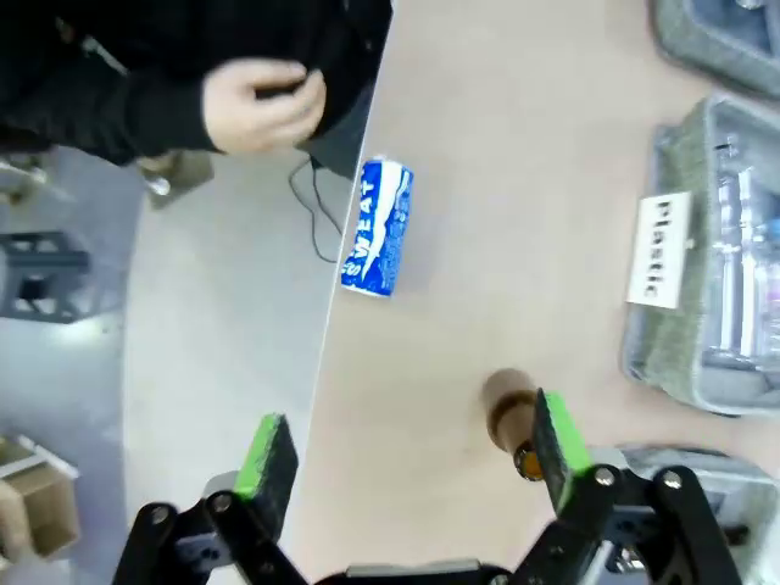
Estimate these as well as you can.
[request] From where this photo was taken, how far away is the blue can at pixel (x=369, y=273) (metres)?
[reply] roughly 0.402 metres
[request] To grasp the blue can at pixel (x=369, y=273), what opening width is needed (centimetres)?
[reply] roughly 4.4 centimetres
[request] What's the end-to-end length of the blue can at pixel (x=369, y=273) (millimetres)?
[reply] roughly 125 millimetres
